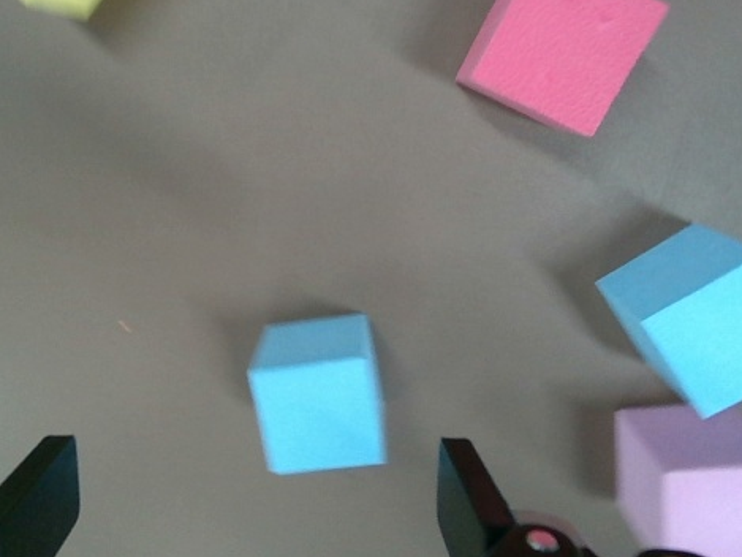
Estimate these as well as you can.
1. To place a cup beside the pink block at (560, 43) on the side away from the light blue foam cube at (704, 304), should it go left or right of the pink block at (560, 43) in the image?
left
2. After a top-bottom mirror of this image, would the pink block at (560, 43) sit in the left or right half?
right
3. If a tool sits on the right side of the light blue foam cube at (704, 304) in the camera's view and pushes it sideways, will the light blue foam cube at (704, 304) move away from the gripper?
no
